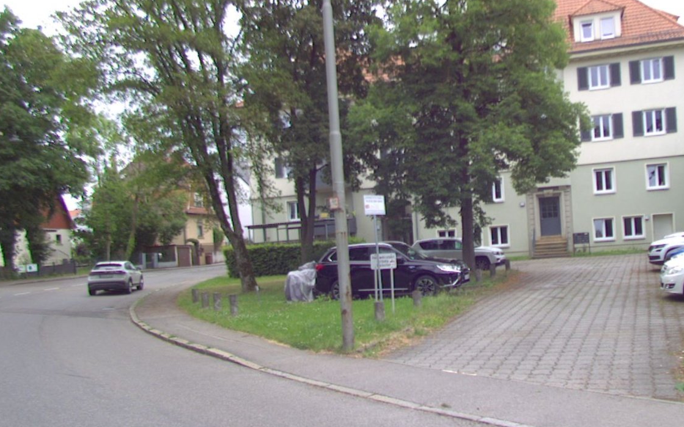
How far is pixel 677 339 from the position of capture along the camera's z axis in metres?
8.37

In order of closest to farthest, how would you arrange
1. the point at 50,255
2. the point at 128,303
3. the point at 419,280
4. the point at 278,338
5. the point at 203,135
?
the point at 278,338 → the point at 419,280 → the point at 203,135 → the point at 128,303 → the point at 50,255

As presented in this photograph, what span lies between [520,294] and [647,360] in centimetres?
901

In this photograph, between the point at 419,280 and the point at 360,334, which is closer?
the point at 360,334

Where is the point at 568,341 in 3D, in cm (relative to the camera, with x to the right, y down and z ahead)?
(358, 196, 918)

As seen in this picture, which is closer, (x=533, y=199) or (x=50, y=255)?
(x=533, y=199)

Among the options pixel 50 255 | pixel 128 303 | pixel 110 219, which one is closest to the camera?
pixel 128 303

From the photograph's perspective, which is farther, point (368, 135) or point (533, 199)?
point (533, 199)

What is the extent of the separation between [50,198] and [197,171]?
2596cm

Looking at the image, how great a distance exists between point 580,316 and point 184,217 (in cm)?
4945

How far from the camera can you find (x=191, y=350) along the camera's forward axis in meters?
11.6

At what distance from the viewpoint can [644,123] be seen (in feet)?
107

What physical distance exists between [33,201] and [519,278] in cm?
3445

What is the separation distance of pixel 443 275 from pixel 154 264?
45.2 metres

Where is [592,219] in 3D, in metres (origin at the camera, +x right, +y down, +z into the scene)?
(14.37, 0.28, 33.48)

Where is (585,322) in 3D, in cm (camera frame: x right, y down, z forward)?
(448, 193, 1062)

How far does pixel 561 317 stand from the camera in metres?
11.6

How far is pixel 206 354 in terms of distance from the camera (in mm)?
11012

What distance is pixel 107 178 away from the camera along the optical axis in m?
63.3

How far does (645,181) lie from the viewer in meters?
32.6

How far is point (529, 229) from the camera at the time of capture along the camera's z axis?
34789 mm

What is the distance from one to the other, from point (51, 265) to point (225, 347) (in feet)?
163

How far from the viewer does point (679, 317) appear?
402 inches
